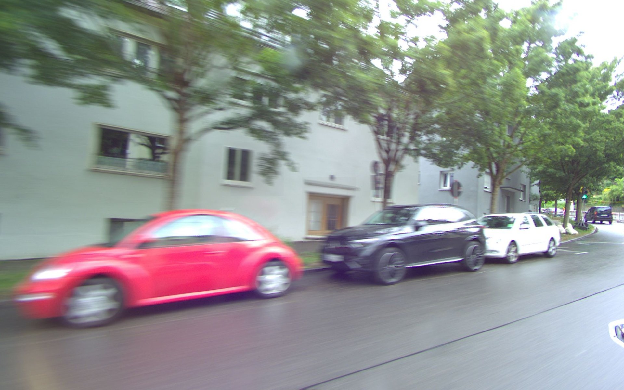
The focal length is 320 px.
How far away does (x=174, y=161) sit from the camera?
7127 millimetres

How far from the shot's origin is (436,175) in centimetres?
2163

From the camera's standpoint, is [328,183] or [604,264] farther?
[328,183]

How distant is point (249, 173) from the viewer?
54.3 ft

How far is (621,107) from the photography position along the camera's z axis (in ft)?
59.0

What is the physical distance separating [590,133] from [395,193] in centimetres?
1113

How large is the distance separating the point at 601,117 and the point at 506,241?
14043mm

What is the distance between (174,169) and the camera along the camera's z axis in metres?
7.17

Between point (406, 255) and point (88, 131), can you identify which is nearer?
point (406, 255)

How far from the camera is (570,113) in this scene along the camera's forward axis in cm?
1339

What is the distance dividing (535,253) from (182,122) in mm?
11564

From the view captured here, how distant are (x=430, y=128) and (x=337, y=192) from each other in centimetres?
475

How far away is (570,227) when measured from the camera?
893 inches

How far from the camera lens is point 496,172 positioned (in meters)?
14.2

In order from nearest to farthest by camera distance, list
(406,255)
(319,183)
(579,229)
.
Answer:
(406,255) → (319,183) → (579,229)

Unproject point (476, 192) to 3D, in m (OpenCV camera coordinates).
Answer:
(9.97, -0.29, 19.67)

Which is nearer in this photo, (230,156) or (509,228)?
(509,228)

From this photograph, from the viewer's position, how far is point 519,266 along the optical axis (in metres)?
9.56

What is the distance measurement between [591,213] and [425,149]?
114 ft

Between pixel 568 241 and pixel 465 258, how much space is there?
440 inches

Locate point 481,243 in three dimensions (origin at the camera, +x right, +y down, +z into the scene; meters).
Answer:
(4.27, 1.13, 8.19)

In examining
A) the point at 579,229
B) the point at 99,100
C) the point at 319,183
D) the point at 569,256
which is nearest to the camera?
the point at 99,100

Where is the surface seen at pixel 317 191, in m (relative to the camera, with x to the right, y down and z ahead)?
(0.14, -0.24, 13.96)
